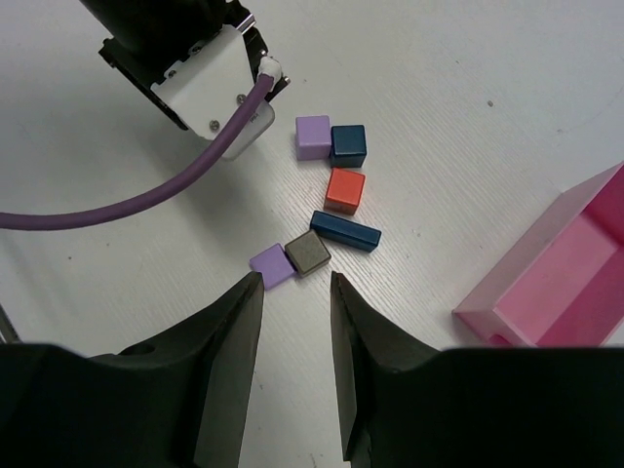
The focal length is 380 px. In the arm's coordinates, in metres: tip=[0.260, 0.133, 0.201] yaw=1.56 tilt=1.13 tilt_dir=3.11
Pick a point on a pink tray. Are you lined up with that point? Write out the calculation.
Pink tray: at (553, 292)
Where the gripper would land, going straight down: (296, 311)
Error right in the image ≈ 0.232 m
Error up in the image ≈ 0.017 m
Image right, in the arm's axes = (cos(yaw), sin(yaw)) = (cos(1.56), sin(1.56)) = (0.011, 1.000)
Image up, in the arm's axes = (-sin(yaw), cos(yaw)) = (-1.000, 0.011)
Move = error right × image right + error up × image up = 0.232 × (0.011, 1.000) + 0.017 × (-1.000, 0.011) = (-0.014, 0.232) m
New position = tip + move = (0.260, 0.133) + (-0.014, 0.232) = (0.246, 0.365) m
Distance to move = √((-0.014)² + 0.232²) = 0.232 m
Lined up (within 0.02 m)? 0.232 ≥ 0.02, so no
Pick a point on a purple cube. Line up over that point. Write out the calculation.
Purple cube: at (313, 129)
Where the gripper would land, going straight down: (296, 311)
Error right in the image ≈ 0.012 m
Error up in the image ≈ 0.156 m
Image right, in the arm's axes = (cos(yaw), sin(yaw)) = (cos(1.56), sin(1.56)) = (0.011, 1.000)
Image up, in the arm's axes = (-sin(yaw), cos(yaw)) = (-1.000, 0.011)
Move = error right × image right + error up × image up = 0.012 × (0.011, 1.000) + 0.156 × (-1.000, 0.011) = (-0.156, 0.014) m
New position = tip + move = (0.260, 0.133) + (-0.156, 0.014) = (0.104, 0.147) m
Distance to move = √((-0.156)² + 0.014²) = 0.157 m
Lined up already (within 0.02 m)? 0.157 ≥ 0.02, so no
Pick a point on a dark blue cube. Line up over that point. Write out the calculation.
Dark blue cube: at (347, 136)
Where the gripper would land, going straight down: (296, 311)
Error right in the image ≈ 0.043 m
Error up in the image ≈ 0.149 m
Image right, in the arm's axes = (cos(yaw), sin(yaw)) = (cos(1.56), sin(1.56)) = (0.011, 1.000)
Image up, in the arm's axes = (-sin(yaw), cos(yaw)) = (-1.000, 0.011)
Move = error right × image right + error up × image up = 0.043 × (0.011, 1.000) + 0.149 × (-1.000, 0.011) = (-0.149, 0.045) m
New position = tip + move = (0.260, 0.133) + (-0.149, 0.045) = (0.111, 0.178) m
Distance to move = √((-0.149)² + 0.045²) = 0.156 m
Lined up already (within 0.02 m)? 0.156 ≥ 0.02, so no
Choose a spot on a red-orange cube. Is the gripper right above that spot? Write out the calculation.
Red-orange cube: at (345, 187)
Where the gripper would land, going straight down: (296, 311)
Error right in the image ≈ 0.041 m
Error up in the image ≈ 0.102 m
Image right, in the arm's axes = (cos(yaw), sin(yaw)) = (cos(1.56), sin(1.56)) = (0.011, 1.000)
Image up, in the arm's axes = (-sin(yaw), cos(yaw)) = (-1.000, 0.011)
Move = error right × image right + error up × image up = 0.041 × (0.011, 1.000) + 0.102 × (-1.000, 0.011) = (-0.102, 0.042) m
New position = tip + move = (0.260, 0.133) + (-0.102, 0.042) = (0.158, 0.175) m
Distance to move = √((-0.102)² + 0.042²) = 0.110 m
Lined up (within 0.02 m)? 0.110 ≥ 0.02, so no
